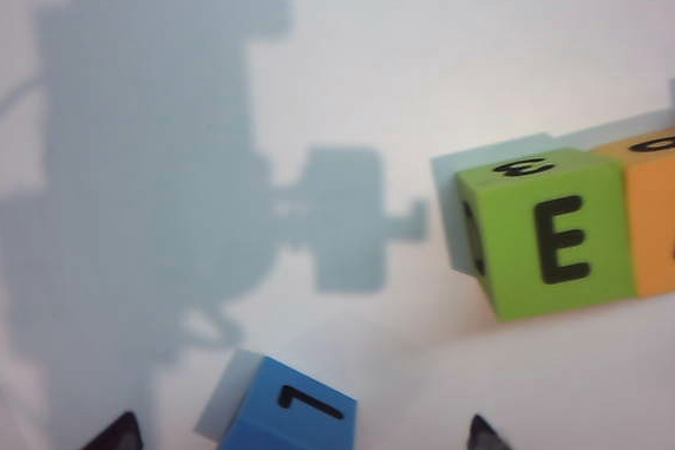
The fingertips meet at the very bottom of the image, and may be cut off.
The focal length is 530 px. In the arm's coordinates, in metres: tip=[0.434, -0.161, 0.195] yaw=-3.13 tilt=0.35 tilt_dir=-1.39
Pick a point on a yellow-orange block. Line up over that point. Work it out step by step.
Yellow-orange block: at (673, 164)
Going straight down, the gripper lands at: (354, 253)
Gap right in the image ≈ 0.106 m
Gap up in the image ≈ 0.046 m
Image right, in the arm's axes = (cos(yaw), sin(yaw)) = (cos(-3.13), sin(-3.13)) = (-1.000, -0.012)
Image up, in the arm's axes = (-sin(yaw), cos(yaw)) = (0.012, -1.000)
Move = gap right · image right + gap up · image up = 0.106 · (-1.000, -0.012) + 0.046 · (0.012, -1.000) = (-0.105, -0.047) m
Goal = tip + move = (0.434, -0.161) + (-0.105, -0.047) = (0.329, -0.208) m
Distance to move = √((-0.105)² + (-0.047)²) = 0.115 m
Lined up to begin with (within 0.02 m)? 0.115 ≥ 0.02, so no
